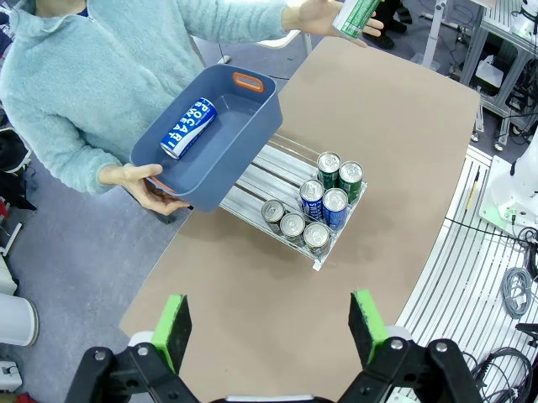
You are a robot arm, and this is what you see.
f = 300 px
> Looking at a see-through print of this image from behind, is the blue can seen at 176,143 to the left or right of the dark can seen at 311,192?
right
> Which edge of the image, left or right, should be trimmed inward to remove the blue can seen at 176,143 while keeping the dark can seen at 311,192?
left
